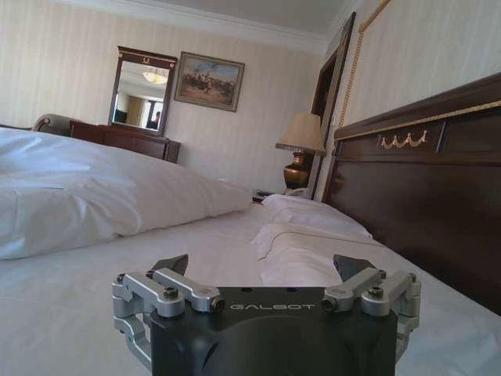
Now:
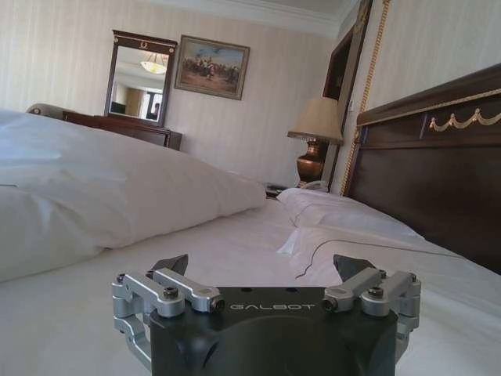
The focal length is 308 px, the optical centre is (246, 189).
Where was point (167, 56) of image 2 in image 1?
[167, 70]
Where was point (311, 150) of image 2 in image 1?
[296, 160]
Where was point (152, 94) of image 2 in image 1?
[153, 102]
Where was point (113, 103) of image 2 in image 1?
[116, 112]
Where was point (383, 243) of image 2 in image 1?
[326, 235]
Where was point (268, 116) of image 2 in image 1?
[261, 127]
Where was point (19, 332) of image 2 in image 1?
[74, 277]
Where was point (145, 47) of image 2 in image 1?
[147, 62]
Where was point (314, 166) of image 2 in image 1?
[299, 175]
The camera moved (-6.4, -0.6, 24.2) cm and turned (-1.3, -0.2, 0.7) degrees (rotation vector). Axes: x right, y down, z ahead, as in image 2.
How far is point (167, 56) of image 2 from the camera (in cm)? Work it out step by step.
In image 1: (167, 70)
Lens distortion: small
Corrected for the turn = (167, 70) rotated by (1.3, 0.2, -0.7) degrees = (166, 63)
Disparity in y = 63 - 56 = 7 px, too small to triangulate
Estimated depth ≈ 354.5 cm
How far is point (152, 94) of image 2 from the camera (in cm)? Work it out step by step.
In image 1: (153, 102)
Lens distortion: small
Corrected for the turn = (153, 102) rotated by (1.3, 0.2, -0.7) degrees = (152, 96)
Disparity in y = 96 - 94 = 2 px, too small to triangulate
Estimated depth ≈ 361.3 cm
